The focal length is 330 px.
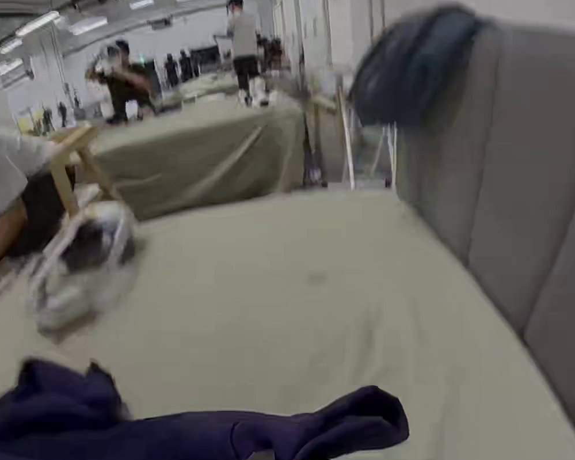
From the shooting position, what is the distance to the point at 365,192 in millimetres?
692

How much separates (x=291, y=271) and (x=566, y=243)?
358mm

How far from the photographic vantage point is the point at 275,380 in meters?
0.318

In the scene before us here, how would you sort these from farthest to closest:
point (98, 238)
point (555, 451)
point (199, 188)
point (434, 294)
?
point (199, 188) > point (98, 238) > point (434, 294) > point (555, 451)

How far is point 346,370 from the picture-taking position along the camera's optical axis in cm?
32.1

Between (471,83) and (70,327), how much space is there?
0.659 m

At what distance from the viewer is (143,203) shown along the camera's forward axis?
176.1cm

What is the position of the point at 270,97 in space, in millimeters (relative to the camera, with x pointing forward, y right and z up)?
(1771, -92, 750)

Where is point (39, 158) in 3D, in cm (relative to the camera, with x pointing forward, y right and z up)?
(89.2, -81.0, 29.0)

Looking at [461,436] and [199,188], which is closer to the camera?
[461,436]

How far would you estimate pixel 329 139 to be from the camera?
2.080 meters

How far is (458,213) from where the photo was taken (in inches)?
17.49

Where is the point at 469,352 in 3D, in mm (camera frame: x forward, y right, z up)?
(321, 212, -131)

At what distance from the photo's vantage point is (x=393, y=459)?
22.9 cm

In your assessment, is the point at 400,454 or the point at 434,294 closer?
the point at 400,454

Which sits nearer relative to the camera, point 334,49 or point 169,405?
point 169,405

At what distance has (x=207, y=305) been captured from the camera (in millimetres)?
431

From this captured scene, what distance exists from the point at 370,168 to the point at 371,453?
75.96 inches

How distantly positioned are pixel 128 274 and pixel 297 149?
145.6 cm

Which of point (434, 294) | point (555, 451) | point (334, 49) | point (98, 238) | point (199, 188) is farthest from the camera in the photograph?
point (334, 49)

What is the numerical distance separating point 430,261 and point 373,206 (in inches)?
7.62

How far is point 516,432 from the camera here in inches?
8.95

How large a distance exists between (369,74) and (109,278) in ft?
1.791
